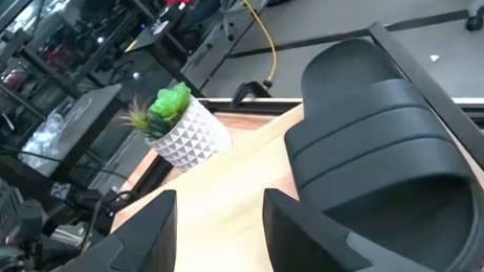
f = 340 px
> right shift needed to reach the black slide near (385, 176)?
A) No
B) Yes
B
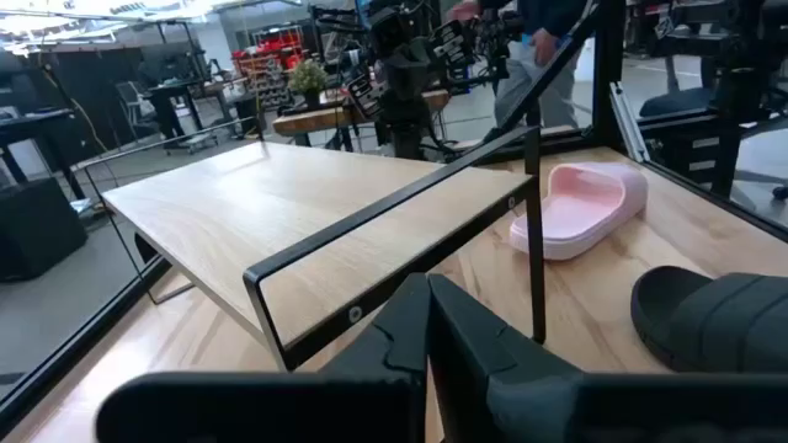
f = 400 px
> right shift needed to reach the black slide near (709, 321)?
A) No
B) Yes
B
